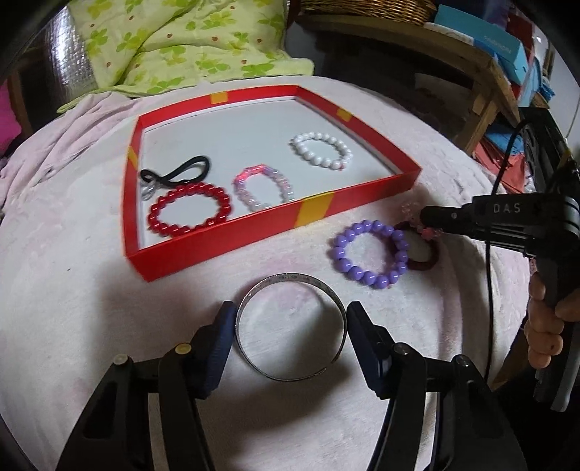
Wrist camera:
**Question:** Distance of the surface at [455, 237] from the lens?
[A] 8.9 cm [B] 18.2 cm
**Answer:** [B]

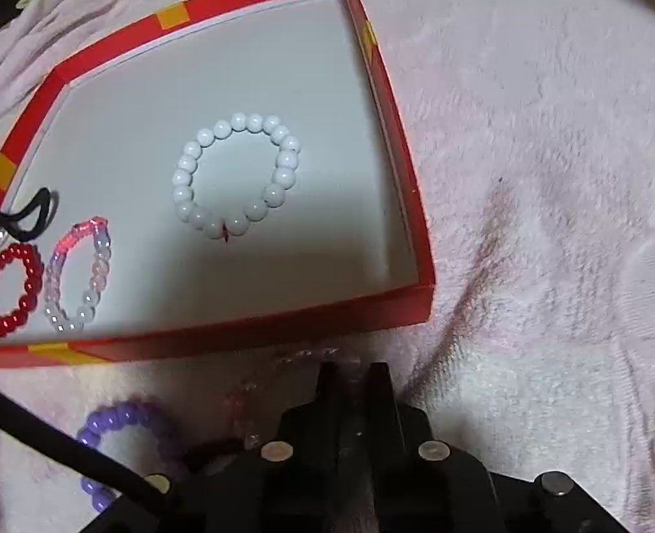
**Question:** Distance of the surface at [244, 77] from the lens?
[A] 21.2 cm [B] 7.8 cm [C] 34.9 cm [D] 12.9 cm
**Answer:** [A]

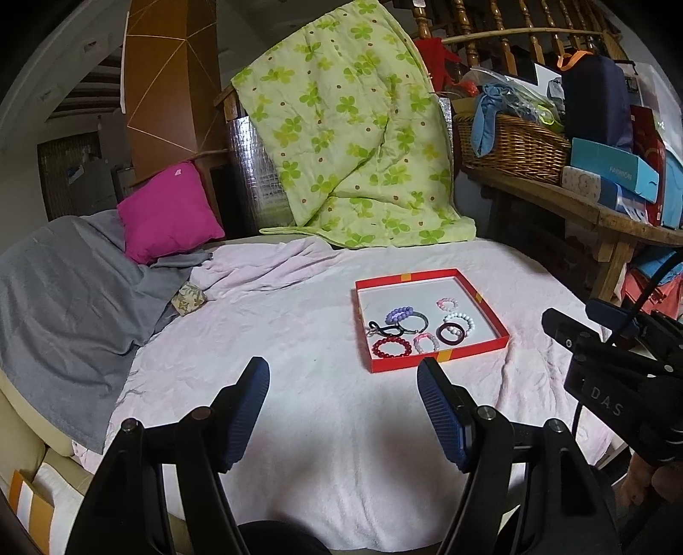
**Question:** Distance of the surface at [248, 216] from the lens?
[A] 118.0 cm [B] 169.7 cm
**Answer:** [A]

